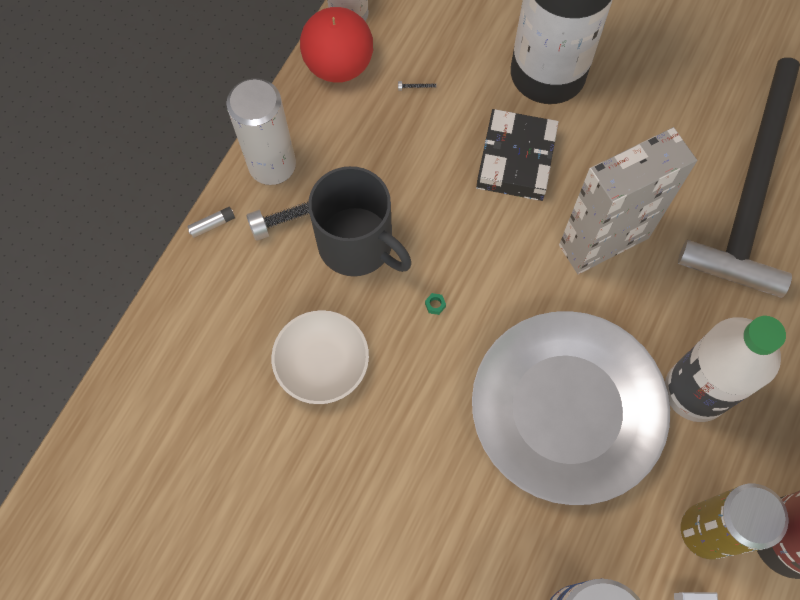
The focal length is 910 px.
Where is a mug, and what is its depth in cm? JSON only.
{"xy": [354, 215], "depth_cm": 98.2}
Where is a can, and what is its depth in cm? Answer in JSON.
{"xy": [262, 130], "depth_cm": 88.7}
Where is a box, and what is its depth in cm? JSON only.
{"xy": [517, 155], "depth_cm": 97.9}
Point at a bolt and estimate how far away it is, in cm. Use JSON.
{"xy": [273, 219], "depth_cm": 96.3}
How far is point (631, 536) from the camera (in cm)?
87.1
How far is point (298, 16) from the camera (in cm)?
187.0
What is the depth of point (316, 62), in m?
0.991
